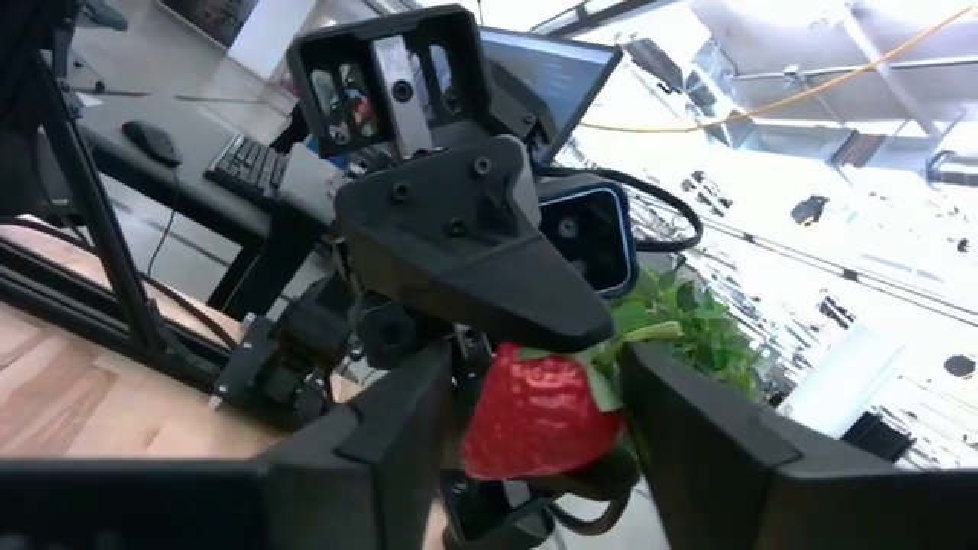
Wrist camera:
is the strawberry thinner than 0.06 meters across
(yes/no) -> yes
